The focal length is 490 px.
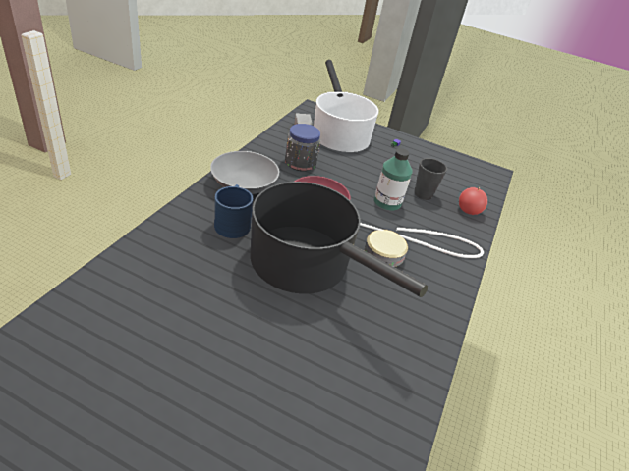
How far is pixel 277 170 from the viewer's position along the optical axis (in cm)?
112.7

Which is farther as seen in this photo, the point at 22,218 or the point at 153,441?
the point at 22,218

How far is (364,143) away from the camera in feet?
4.379

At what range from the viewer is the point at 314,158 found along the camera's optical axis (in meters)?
1.204

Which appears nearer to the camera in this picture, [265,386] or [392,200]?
[265,386]

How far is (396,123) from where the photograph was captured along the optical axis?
7.285 feet

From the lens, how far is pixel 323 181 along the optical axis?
1.158 meters

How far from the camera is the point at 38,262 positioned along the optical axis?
1746mm

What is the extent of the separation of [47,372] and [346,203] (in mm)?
576

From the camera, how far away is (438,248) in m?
1.054

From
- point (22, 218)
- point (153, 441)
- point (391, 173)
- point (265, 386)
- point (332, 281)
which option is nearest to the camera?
point (153, 441)

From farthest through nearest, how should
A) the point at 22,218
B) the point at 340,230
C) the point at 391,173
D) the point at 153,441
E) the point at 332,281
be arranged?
the point at 22,218 > the point at 391,173 > the point at 340,230 > the point at 332,281 > the point at 153,441

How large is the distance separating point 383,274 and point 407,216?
0.375 m

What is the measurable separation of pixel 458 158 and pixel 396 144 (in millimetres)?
181

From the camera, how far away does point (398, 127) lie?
222.7 centimetres

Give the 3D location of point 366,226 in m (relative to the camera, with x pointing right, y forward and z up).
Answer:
(0.114, 1.079, 0.021)

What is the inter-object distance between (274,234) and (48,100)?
1.404 metres

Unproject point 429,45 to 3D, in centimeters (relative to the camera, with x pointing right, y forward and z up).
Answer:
(49.7, 210.8, 81.9)

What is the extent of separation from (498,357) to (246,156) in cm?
116.1

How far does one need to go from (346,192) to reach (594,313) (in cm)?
141.1

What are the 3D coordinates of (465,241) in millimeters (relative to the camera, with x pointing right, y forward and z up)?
(337, 1092, -14)

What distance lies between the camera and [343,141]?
130.5 cm
